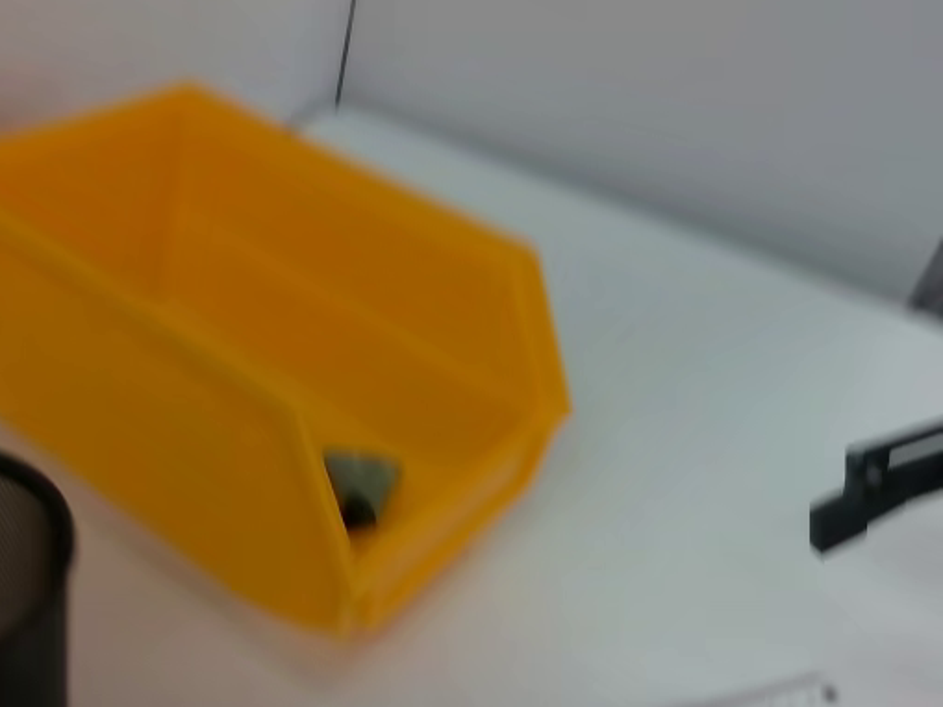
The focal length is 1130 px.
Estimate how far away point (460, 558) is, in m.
0.458
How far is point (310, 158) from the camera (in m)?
0.466
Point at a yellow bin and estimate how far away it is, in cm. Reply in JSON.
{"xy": [208, 304], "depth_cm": 53.9}
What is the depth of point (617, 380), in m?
0.577
